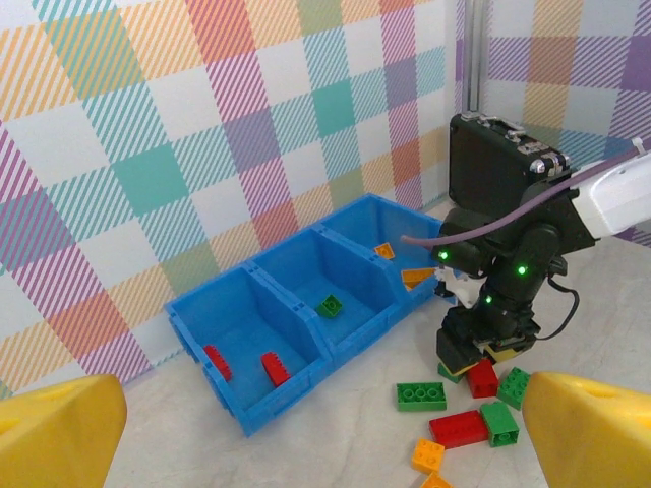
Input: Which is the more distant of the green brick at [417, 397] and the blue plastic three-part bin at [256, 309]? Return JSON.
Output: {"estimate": "blue plastic three-part bin"}
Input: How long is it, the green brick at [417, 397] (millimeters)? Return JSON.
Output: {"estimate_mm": 62}
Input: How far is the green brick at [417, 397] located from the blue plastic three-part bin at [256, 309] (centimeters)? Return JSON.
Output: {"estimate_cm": 32.6}
